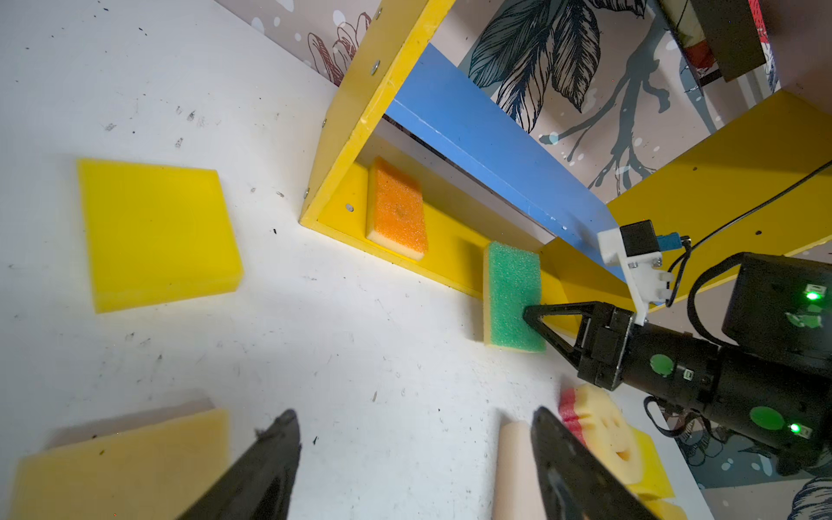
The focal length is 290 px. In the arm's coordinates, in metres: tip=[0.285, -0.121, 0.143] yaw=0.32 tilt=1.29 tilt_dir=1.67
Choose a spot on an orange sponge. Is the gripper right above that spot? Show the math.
Orange sponge: pixel (395, 209)
Where the gripper would land: (274, 479)
Gap right in the image ≈ 0.050 m
Gap up in the image ≈ 0.231 m
Image right, in the arm's axes = (cos(yaw), sin(yaw)) = (cos(0.32), sin(0.32)) = (0.949, 0.315)
Image up, in the arm's axes = (-sin(yaw), cos(yaw)) = (-0.315, 0.949)
Move = gap right × image right + gap up × image up = 0.050 × (0.949, 0.315) + 0.231 × (-0.315, 0.949) = (-0.025, 0.235) m
Target = tip + move = (0.285, -0.121) + (-0.025, 0.235) = (0.260, 0.114) m
Distance to move = √((-0.025)² + 0.235²) = 0.236 m
Lined up (within 0.02 m)? 0.236 ≥ 0.02, so no
